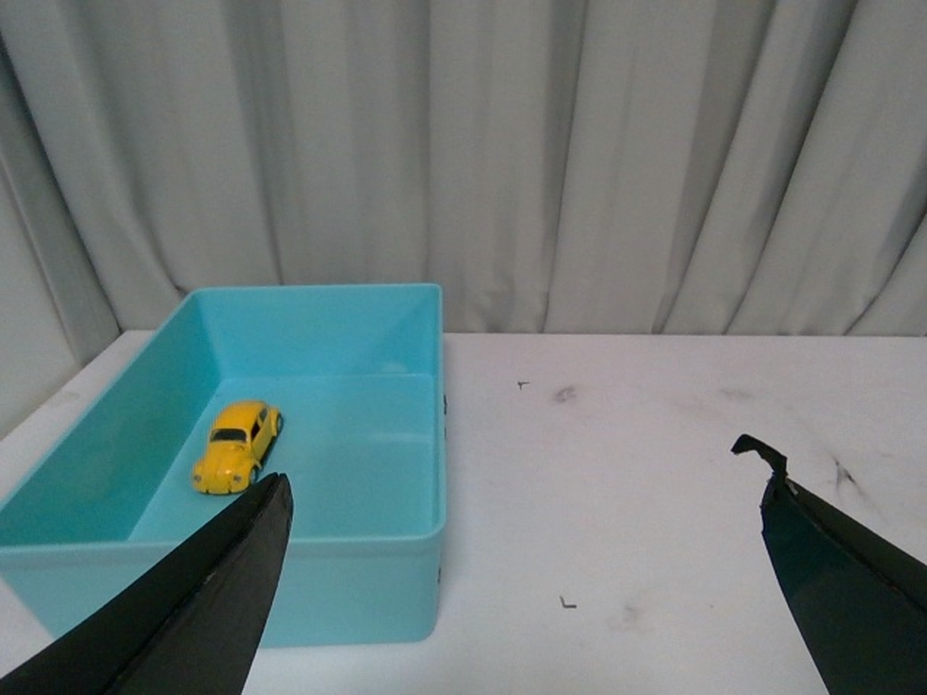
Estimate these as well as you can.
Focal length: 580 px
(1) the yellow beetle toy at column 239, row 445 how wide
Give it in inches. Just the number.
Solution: 1.8
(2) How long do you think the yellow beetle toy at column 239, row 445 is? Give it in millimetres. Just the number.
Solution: 84
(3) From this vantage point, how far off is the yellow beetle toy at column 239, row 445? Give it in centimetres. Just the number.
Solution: 44.8
